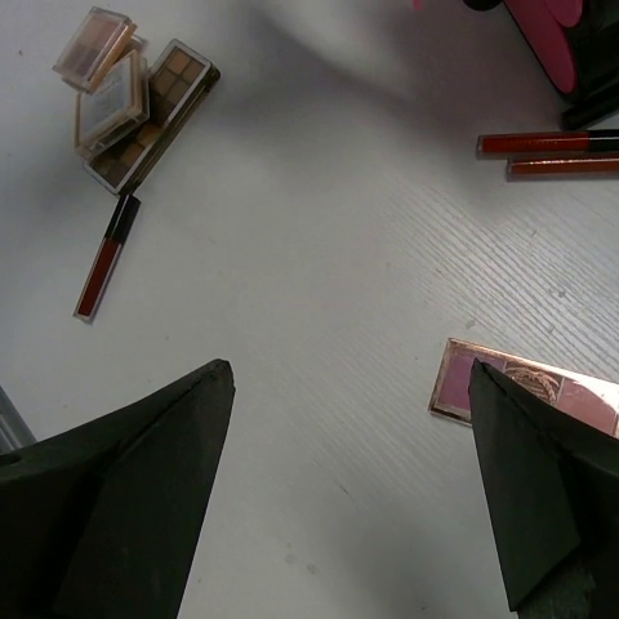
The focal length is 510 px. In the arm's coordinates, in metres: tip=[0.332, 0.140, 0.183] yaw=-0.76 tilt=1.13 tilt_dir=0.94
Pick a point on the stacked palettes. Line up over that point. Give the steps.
Stacked palettes: pixel (127, 97)
Going straight down, the gripper lands at: (435, 402)
Gap right in the picture ≈ -0.228 m
Gap up in the picture ≈ 0.231 m
Picture right, in the arm's axes = (cos(yaw), sin(yaw)) = (cos(-0.76), sin(-0.76)) = (0.725, -0.689)
Picture up, in the arm's axes = (-sin(yaw), cos(yaw)) = (0.689, 0.725)
Move = gap right × picture right + gap up × picture up = -0.228 × (0.725, -0.689) + 0.231 × (0.689, 0.725) = (-0.006, 0.325) m
New position = tip + move = (0.332, 0.140) + (-0.006, 0.325) = (0.326, 0.465) m
Distance to move = √((-0.006)² + 0.325²) = 0.325 m
Lined up before moving (within 0.02 m)? 0.325 ≥ 0.02, so no
